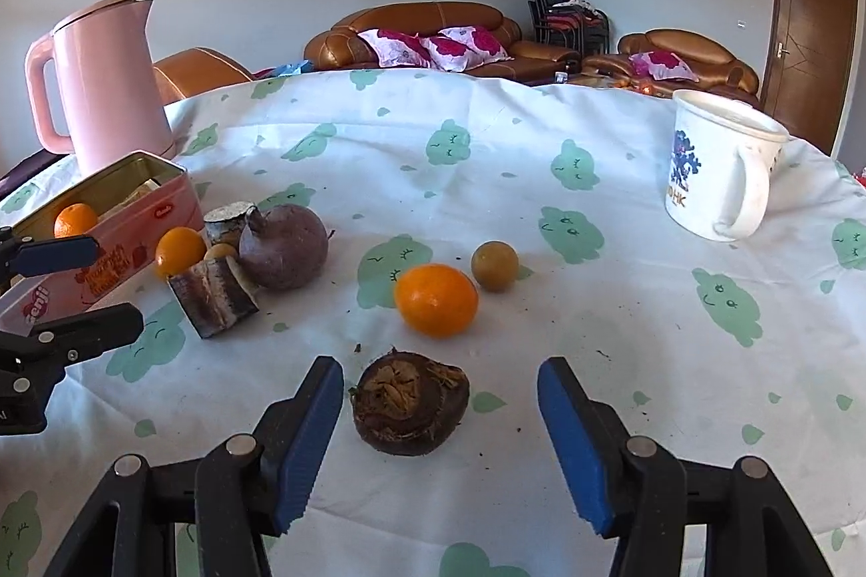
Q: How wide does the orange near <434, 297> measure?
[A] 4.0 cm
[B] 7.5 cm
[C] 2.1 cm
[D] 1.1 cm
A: [A]
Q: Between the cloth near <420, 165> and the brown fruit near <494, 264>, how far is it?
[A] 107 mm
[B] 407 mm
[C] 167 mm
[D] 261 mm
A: [C]
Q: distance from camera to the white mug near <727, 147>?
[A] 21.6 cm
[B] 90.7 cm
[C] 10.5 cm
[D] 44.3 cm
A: [A]
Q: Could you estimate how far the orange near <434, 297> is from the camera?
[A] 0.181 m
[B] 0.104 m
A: [A]
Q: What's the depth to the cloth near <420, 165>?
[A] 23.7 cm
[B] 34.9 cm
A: [B]
